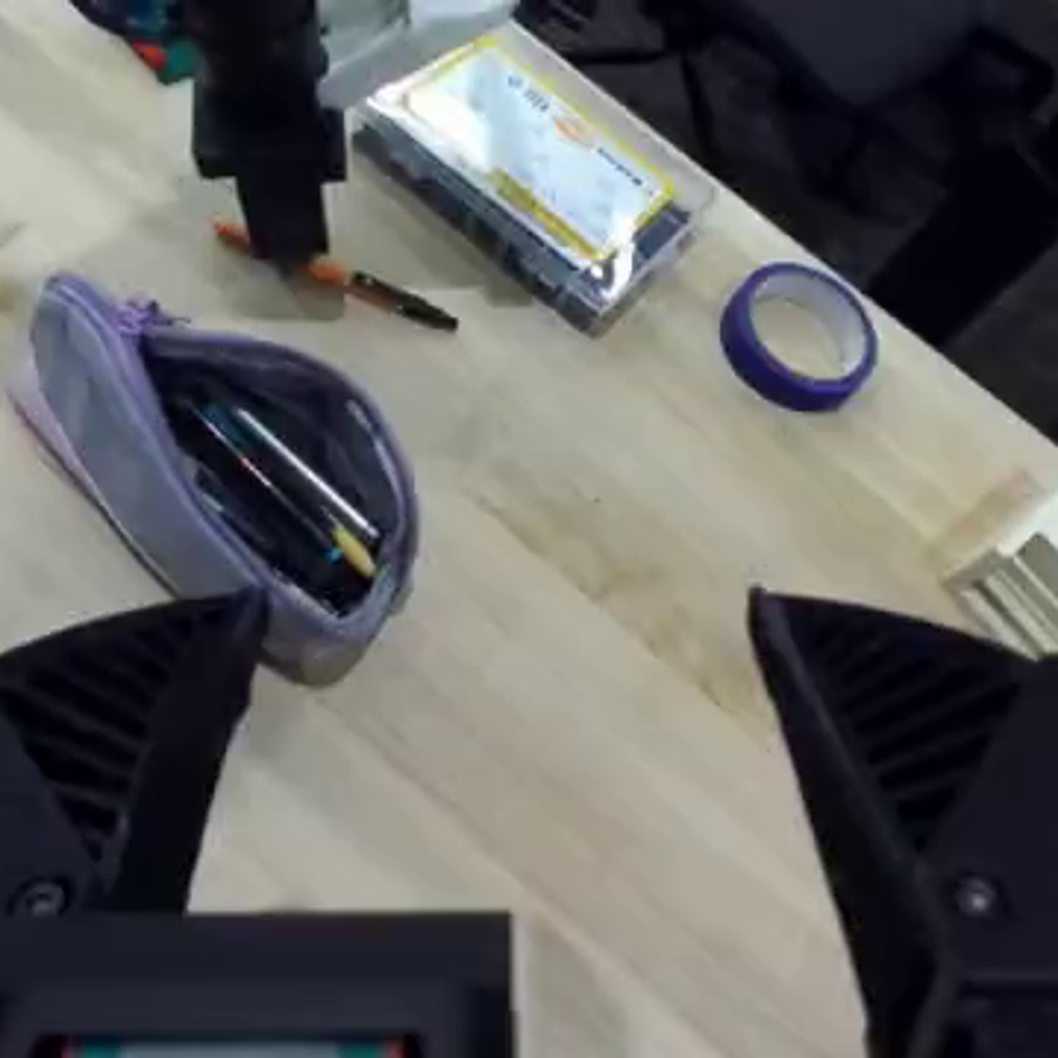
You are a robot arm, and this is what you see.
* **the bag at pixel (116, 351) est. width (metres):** 0.115
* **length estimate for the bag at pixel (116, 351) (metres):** 0.210
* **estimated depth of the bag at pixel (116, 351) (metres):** 0.451
